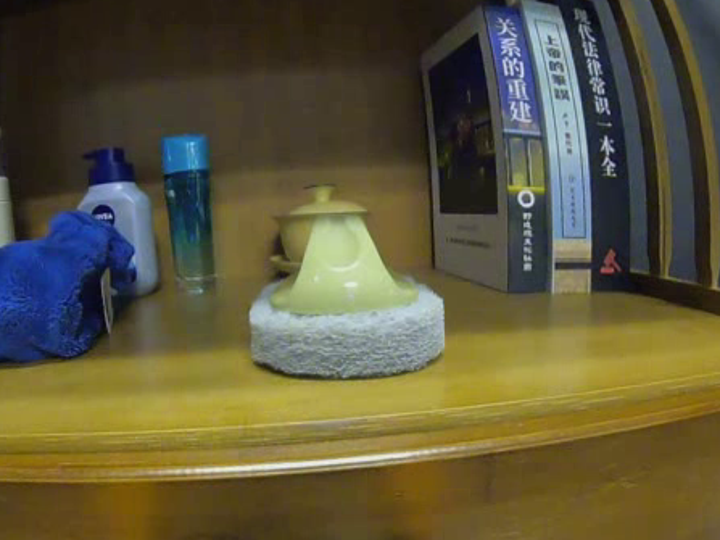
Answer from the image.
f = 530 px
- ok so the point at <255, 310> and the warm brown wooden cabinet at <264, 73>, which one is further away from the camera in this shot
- The warm brown wooden cabinet at <264, 73>, I'd say.
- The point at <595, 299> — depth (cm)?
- Close to 32.4 cm.
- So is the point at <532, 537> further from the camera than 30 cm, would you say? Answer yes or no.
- No
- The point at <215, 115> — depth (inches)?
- The depth is 18.1 in.
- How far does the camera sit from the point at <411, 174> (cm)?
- The camera is 50.3 cm from the point at <411, 174>.
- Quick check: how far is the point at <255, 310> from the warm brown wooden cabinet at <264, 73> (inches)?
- I get 14.1 in.
